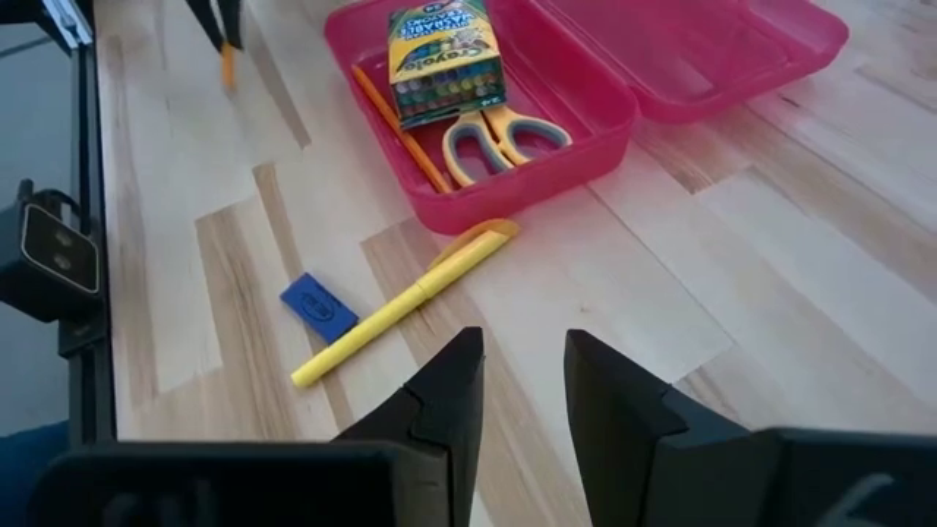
> Would you mind estimating how wide the blue eraser at pixel 318,305 is in mm? Answer in JSON.
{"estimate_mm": 19}
> Is the crayon box at pixel 444,59 farther from the camera than the yellow pen at pixel 403,299, or is it the other way around? Answer in JSON.
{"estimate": "crayon box"}
> If I'm looking through this camera, how far away is the blue eraser at pixel 318,305 in mm? Answer in JSON.
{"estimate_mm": 246}
